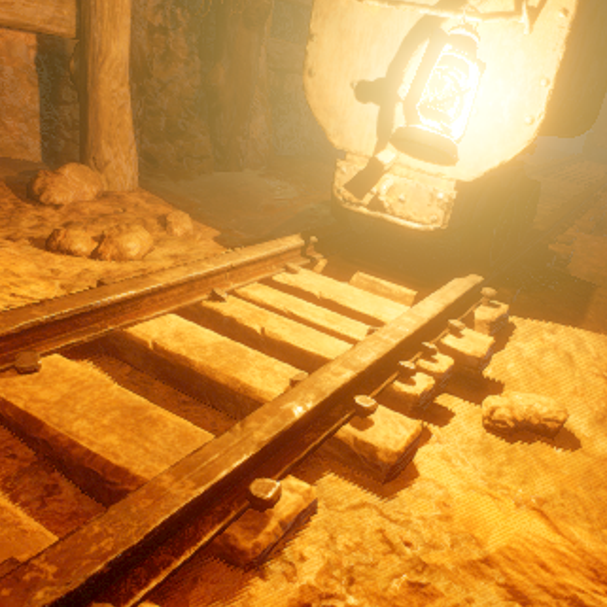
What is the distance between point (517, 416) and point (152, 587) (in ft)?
4.29

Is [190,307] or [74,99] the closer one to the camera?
[190,307]

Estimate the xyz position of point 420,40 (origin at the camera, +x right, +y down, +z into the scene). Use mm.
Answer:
(439, -969, 2216)

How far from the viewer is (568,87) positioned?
226 centimetres

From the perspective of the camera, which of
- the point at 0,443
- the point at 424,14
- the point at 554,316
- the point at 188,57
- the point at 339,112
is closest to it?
the point at 0,443

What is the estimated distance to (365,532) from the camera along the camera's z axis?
1.25 m

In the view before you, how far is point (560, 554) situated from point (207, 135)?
3.90 meters

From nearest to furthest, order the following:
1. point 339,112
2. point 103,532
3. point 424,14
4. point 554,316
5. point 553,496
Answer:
1. point 103,532
2. point 553,496
3. point 424,14
4. point 339,112
5. point 554,316

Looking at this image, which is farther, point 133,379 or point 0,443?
point 133,379

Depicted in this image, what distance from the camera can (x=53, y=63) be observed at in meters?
3.88

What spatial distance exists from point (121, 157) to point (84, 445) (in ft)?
8.95

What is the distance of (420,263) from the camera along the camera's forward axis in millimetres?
2949

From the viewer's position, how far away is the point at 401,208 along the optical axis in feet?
7.81

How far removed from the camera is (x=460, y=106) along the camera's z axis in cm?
198

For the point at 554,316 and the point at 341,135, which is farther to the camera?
the point at 554,316

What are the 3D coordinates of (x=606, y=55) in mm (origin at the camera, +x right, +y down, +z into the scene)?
(1471, -1200, 2847)

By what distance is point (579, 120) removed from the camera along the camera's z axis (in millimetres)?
2871

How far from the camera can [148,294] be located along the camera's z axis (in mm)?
1907

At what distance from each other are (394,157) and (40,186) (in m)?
2.00

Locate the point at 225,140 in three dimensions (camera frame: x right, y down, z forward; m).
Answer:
(-0.55, -1.19, 4.50)

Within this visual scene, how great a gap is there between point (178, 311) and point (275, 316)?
1.11 ft

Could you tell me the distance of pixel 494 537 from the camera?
4.39 ft

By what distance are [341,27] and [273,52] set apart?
2867mm
